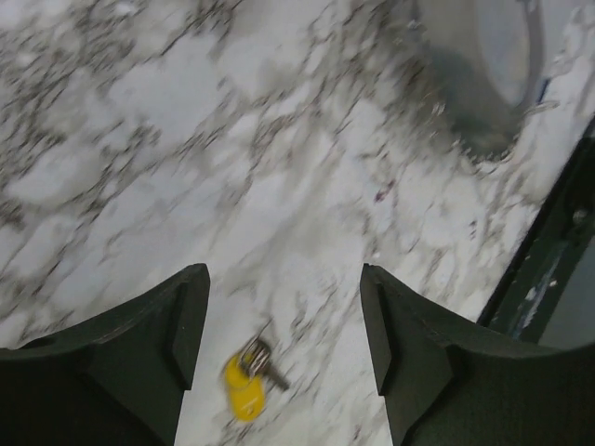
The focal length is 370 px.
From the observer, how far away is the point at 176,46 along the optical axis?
18.4cm

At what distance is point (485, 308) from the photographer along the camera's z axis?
0.396 meters

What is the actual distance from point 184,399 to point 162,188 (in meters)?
0.125

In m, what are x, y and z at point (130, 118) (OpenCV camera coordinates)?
(-0.083, -0.053, 0.177)

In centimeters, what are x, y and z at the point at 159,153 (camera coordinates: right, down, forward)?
(-7.3, -3.8, 18.7)

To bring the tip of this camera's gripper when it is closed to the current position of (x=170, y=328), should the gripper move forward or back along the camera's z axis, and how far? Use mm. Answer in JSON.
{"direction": "back", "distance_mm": 42}

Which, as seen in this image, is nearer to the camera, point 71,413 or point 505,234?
point 71,413

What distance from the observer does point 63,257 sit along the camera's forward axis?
0.170 metres

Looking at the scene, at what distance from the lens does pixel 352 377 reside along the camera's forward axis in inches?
11.57

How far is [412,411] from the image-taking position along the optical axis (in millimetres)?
87

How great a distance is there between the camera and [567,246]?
48.7 cm

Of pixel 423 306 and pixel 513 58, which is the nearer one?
pixel 423 306

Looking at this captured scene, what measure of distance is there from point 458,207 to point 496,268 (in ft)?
0.359

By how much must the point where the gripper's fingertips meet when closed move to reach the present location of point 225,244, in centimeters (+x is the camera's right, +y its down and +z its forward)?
(-3.7, -0.9, 6.6)

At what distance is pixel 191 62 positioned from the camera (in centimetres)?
18.9

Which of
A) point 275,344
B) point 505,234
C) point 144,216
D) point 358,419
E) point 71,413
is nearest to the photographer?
point 71,413

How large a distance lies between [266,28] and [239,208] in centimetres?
10.5

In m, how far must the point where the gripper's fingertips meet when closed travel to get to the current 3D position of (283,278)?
0.093

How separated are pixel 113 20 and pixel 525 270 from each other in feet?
1.541

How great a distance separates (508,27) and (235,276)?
0.253 metres

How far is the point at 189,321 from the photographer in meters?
0.124

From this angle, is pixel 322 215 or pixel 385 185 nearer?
pixel 322 215

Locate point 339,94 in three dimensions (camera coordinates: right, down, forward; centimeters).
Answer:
(2.6, -9.0, 24.4)

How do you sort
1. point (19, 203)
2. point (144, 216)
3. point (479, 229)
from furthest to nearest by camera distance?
1. point (479, 229)
2. point (144, 216)
3. point (19, 203)

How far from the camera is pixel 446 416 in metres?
0.068

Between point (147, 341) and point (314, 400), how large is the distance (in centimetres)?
21.6

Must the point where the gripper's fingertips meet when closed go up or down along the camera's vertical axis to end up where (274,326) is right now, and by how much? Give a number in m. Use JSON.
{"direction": "down", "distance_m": 0.047}
